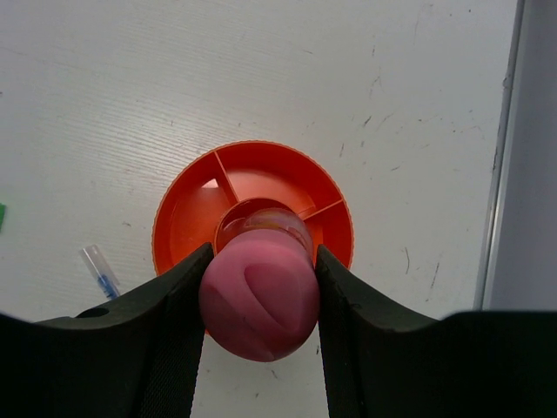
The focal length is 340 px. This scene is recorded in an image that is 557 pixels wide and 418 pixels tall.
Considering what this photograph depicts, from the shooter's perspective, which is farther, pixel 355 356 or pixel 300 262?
pixel 300 262

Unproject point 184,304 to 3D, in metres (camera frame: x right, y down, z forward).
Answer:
(-0.027, 0.026, 0.098)

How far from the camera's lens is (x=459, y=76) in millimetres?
393

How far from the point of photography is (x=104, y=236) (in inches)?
12.52

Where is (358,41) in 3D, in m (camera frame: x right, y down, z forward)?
(0.087, -0.190, 0.373)

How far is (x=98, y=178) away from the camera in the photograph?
319 mm

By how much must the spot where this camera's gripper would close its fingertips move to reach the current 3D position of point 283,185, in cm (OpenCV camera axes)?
(1.0, -3.9, 12.0)

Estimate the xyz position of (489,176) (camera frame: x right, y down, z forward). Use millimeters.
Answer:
(246, -44, 395)

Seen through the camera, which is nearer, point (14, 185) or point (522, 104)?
point (14, 185)

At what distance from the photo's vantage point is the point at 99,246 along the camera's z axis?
1.039ft

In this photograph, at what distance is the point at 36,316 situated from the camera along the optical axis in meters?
0.305

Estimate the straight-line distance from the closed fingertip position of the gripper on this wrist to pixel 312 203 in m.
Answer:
0.131

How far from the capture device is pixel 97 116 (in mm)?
322

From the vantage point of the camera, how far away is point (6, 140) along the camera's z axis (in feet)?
1.005

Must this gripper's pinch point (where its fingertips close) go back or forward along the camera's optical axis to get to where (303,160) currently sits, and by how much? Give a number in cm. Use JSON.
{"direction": "forward", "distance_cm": 10.1}

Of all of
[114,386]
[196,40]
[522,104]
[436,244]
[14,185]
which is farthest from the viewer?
[522,104]

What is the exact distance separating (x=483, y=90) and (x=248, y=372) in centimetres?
41.2

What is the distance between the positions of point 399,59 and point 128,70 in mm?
289

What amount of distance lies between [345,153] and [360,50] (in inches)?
4.64

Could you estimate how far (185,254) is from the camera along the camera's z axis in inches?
9.73

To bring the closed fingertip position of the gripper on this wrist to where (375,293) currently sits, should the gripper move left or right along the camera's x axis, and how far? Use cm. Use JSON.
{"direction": "right", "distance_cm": 3.3}

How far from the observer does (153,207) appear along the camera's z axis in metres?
0.327

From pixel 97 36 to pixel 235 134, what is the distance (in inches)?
6.31

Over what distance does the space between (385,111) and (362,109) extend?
0.091 feet

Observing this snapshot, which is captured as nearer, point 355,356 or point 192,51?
point 355,356

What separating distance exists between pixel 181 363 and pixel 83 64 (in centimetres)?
33.2

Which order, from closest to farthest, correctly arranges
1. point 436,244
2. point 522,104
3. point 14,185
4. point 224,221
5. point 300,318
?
1. point 300,318
2. point 224,221
3. point 14,185
4. point 436,244
5. point 522,104
